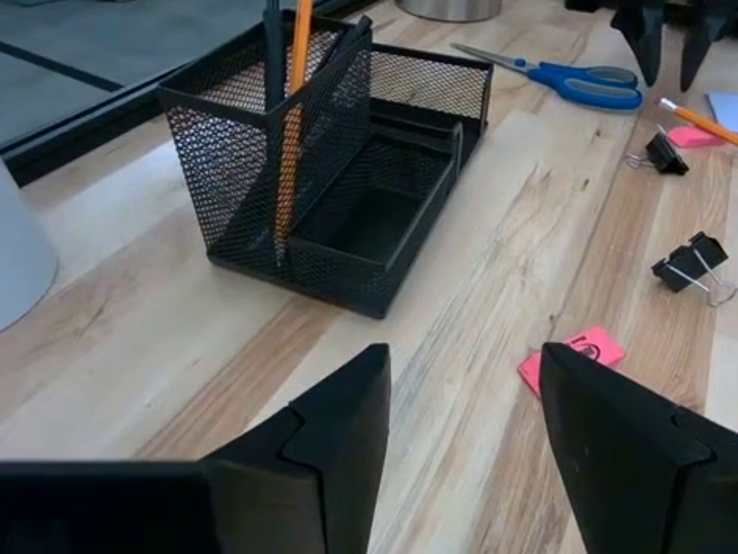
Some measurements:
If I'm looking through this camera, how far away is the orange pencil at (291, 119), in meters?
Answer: 0.212 m
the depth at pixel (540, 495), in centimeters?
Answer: 19.3 cm
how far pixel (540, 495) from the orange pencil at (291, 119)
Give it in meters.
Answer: 0.181 m
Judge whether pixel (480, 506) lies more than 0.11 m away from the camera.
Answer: Yes
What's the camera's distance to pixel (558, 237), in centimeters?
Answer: 30.2 cm
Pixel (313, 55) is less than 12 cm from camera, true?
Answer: No
